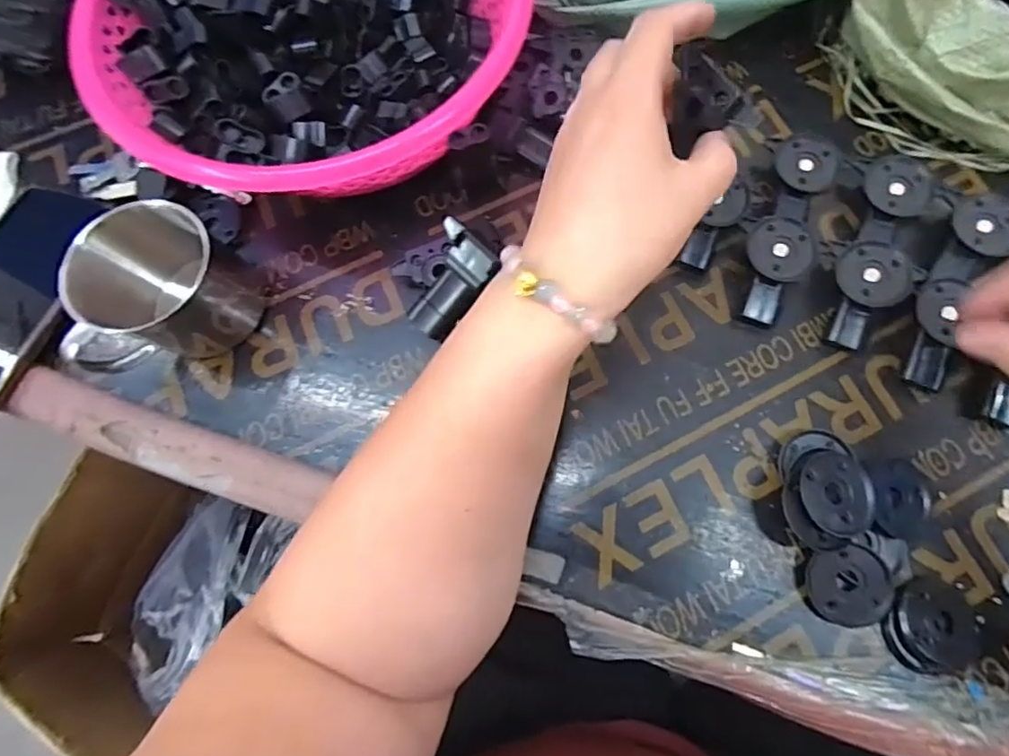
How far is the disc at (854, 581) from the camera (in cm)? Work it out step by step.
Edges: (801, 589), (895, 589)
Real span ≈ 5.1 cm
Span in the image = 895 − 801 = 94 px
Focal length ≈ 580 px
Distance = focal length × real span ÷ span in the image = 580 × 5.1 ÷ 94 = 31.5 cm
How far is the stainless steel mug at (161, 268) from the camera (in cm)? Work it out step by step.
Edges: (58, 285), (264, 285)
Real span ≈ 12.0 cm
Span in the image = 264 − 58 = 206 px
Distance = focal length × real span ÷ span in the image = 580 × 12.0 ÷ 206 = 33.8 cm
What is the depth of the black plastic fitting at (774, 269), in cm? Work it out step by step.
Edges: (776, 215), (767, 327)
Real span ≈ 7.1 cm
Span in the image = √((776 − 767)² + (327 − 215)²) = 112 px
Distance = focal length × real span ÷ span in the image = 580 × 7.1 ÷ 112 = 36.8 cm
